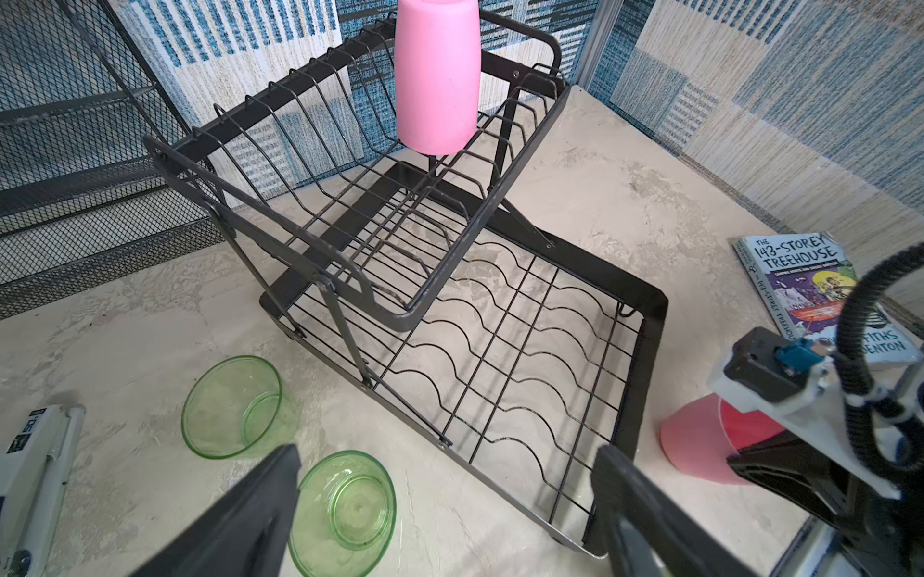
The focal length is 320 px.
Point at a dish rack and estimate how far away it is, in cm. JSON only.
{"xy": [495, 333], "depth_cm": 41.4}
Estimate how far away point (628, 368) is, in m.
0.409
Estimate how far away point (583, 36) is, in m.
0.705
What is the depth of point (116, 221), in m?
0.421
